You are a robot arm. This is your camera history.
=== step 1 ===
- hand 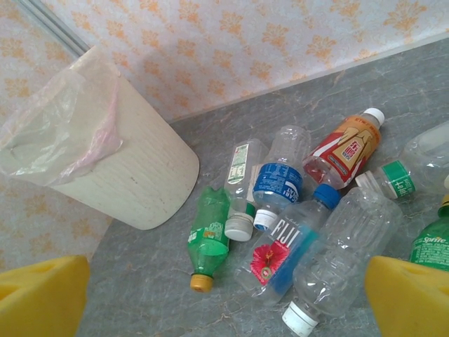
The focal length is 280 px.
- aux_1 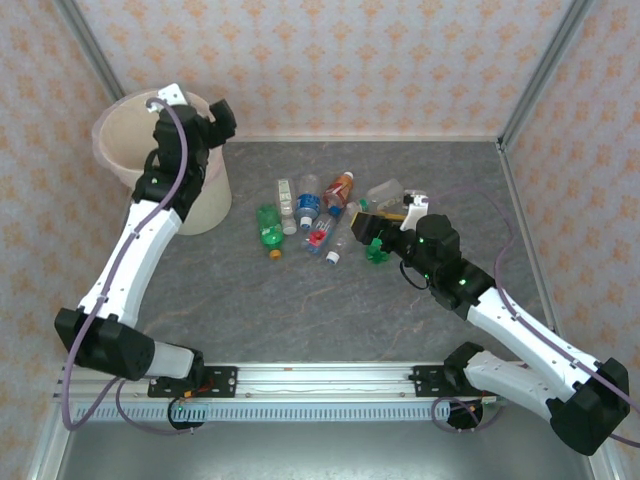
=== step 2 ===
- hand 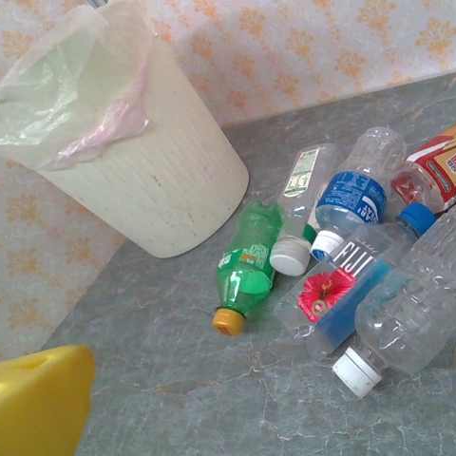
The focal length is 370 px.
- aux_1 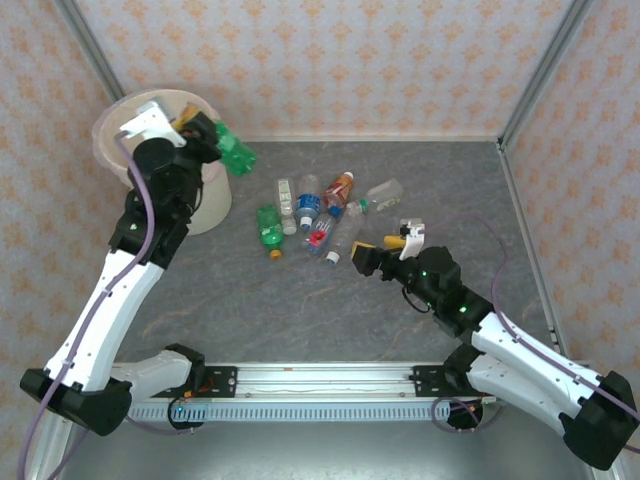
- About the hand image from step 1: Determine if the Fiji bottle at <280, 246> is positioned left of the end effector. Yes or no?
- No
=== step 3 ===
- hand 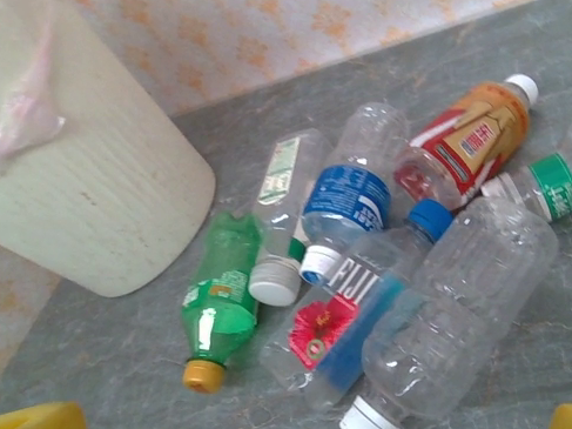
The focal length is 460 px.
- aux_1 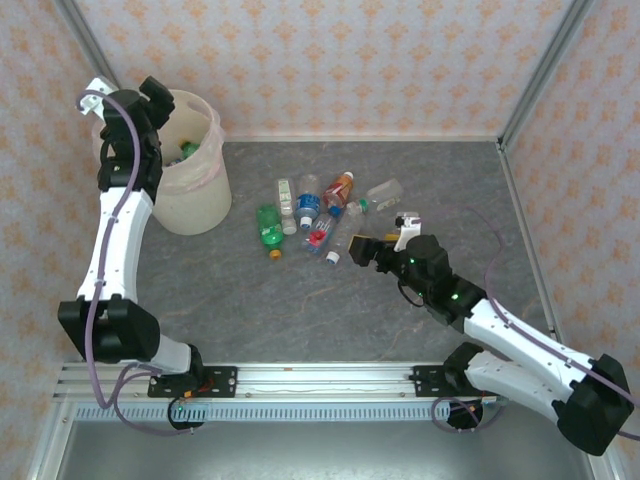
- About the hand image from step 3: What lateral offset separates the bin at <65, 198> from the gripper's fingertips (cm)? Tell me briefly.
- Estimate: 23.5cm left.
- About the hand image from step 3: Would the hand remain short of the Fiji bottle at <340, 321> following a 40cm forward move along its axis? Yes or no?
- No
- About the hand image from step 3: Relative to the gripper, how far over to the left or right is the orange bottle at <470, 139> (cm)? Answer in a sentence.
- My estimate is 10.5cm right.
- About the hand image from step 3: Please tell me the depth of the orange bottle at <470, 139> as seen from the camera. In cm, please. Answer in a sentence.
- It's about 31.4cm away.
